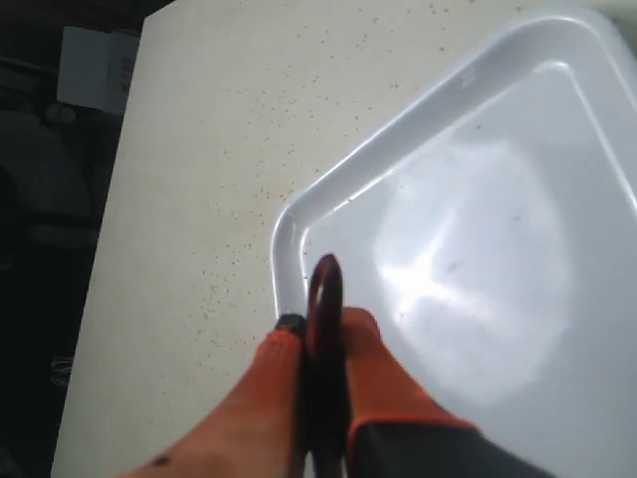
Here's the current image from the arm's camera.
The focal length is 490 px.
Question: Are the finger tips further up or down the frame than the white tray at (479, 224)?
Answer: In the frame, the finger tips appear further down.

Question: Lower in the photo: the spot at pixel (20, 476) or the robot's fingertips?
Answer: In the photo, the spot at pixel (20, 476) appears lower than the robot's fingertips.

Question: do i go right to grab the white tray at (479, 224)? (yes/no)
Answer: yes

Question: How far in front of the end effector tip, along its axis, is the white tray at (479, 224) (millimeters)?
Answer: Close to 70 mm.

